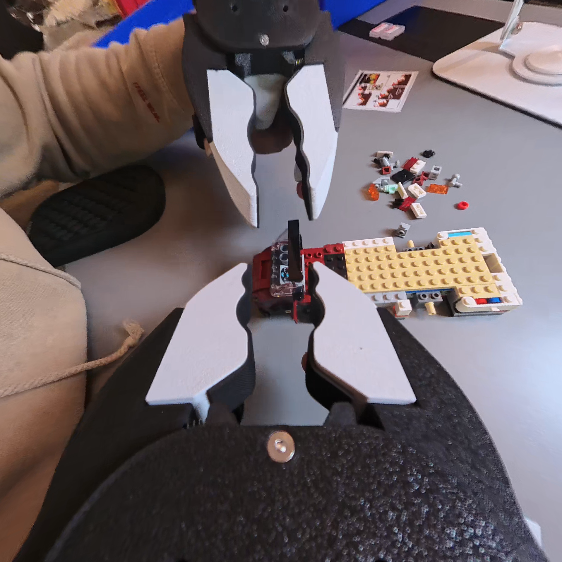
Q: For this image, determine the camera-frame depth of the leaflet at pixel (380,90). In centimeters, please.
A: 32.8
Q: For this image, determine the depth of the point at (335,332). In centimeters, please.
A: 8.2
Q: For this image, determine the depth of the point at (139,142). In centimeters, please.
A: 28.2
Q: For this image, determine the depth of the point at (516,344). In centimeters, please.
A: 15.8
